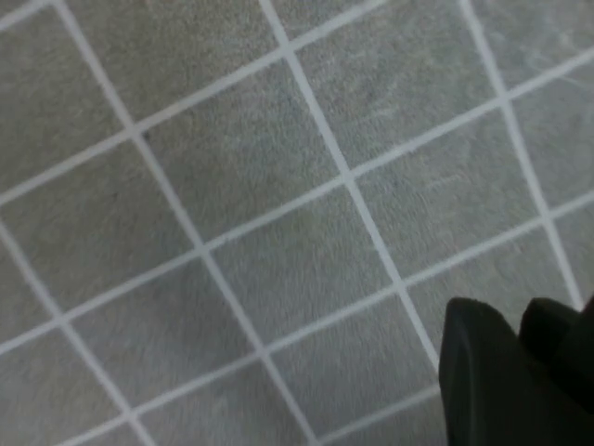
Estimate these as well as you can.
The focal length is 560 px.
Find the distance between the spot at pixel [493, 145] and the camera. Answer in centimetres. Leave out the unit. 15.3
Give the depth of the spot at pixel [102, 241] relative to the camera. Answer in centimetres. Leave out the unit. 15.6
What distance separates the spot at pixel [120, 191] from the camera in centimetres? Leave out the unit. 15.3
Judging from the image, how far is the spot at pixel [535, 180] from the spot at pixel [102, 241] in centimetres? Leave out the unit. 12.1
